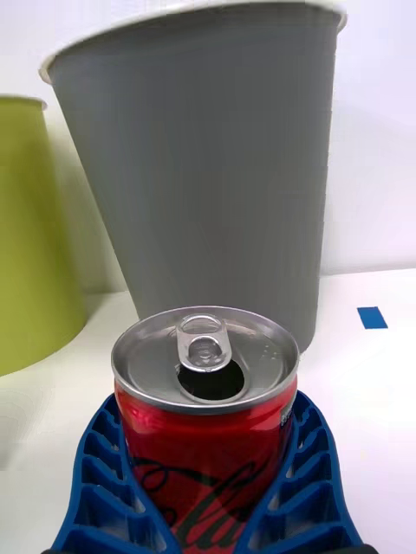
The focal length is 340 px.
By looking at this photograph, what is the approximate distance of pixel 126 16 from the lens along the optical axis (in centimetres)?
32.3

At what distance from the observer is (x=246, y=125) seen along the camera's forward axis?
0.184 metres

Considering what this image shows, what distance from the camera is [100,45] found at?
16.6 cm

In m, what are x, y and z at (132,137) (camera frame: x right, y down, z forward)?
(-0.041, -0.078, 0.187)

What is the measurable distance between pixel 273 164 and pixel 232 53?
0.061m

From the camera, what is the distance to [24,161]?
0.289 metres

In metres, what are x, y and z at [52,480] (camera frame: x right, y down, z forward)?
(-0.094, 0.123, 0.204)

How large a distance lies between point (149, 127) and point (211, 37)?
2.05 inches

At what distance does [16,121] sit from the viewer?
27.7cm

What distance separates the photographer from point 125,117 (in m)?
0.183

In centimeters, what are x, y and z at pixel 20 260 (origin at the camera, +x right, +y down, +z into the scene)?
(-16.4, -1.6, 29.7)

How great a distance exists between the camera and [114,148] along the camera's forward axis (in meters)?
0.196

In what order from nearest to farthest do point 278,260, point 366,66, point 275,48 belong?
point 275,48 → point 278,260 → point 366,66

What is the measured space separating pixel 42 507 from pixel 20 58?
0.403m

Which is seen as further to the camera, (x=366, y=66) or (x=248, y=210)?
(x=366, y=66)

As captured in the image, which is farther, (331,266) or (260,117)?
(331,266)

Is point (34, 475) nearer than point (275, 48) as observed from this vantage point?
No

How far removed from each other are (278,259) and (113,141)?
0.414ft

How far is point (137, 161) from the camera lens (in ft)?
0.639

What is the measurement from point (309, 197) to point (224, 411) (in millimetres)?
175

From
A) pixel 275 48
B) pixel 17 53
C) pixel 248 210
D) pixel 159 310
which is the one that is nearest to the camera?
pixel 275 48

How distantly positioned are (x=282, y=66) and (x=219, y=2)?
1.72 inches

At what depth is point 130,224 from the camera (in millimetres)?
224
